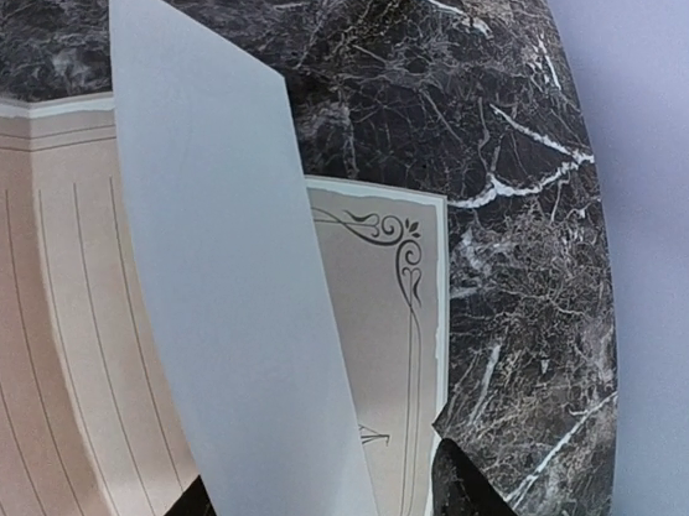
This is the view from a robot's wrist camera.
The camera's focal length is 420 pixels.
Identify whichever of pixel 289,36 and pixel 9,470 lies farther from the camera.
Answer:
pixel 289,36
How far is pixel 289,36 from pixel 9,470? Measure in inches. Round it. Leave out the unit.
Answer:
7
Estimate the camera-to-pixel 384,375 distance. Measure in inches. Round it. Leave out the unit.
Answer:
6
